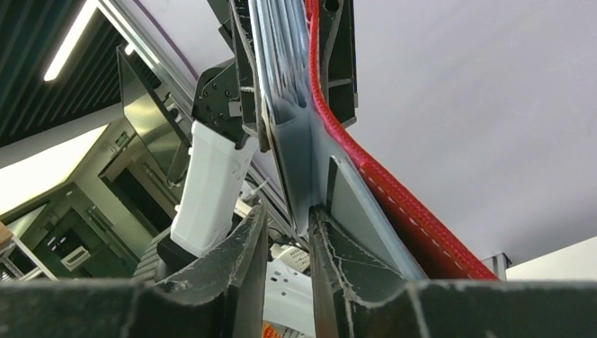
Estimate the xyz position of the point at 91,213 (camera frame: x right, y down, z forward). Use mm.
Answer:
(-2480, 533, 4587)

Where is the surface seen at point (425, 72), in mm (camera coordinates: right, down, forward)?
(194, -148, 596)

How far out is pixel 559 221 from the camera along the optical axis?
2.036 feet

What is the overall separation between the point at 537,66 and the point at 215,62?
20.62 inches

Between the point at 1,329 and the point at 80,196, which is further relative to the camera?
the point at 80,196

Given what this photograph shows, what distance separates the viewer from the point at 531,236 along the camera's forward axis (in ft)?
2.13

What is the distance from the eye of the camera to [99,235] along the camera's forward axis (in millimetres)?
4605

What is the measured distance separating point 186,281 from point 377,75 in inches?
23.41

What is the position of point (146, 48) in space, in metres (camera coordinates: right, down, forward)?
(-0.290, -0.230, 0.730)

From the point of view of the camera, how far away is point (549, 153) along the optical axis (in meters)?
0.58

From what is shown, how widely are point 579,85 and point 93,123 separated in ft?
14.93

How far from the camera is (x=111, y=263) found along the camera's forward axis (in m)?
4.63

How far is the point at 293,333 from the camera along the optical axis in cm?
91.6

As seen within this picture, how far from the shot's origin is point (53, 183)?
4.50 m

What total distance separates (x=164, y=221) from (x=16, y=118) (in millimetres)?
2056

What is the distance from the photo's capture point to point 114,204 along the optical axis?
4670 mm

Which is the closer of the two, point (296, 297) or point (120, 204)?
point (296, 297)

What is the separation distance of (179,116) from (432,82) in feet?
1.51

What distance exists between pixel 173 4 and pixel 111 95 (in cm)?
410.8

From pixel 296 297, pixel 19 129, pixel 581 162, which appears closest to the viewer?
pixel 296 297

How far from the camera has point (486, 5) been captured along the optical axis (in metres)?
0.53

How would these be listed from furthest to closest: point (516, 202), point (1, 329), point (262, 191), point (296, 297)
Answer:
1. point (262, 191)
2. point (516, 202)
3. point (296, 297)
4. point (1, 329)
